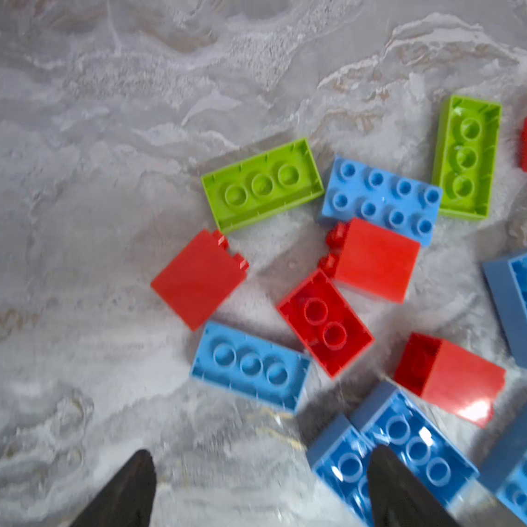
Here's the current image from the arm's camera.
Is the small red lego located at (203, 275) too wide for the robot's fingers, which open to 2.8 cm?
yes
What displacement of the small red lego located at (203, 275), in camera-frame left/right, up/down and forward/back, would make it coincide with the green brick located at (262, 186)?
3.0 cm right; 4.9 cm up; 2.4 cm forward
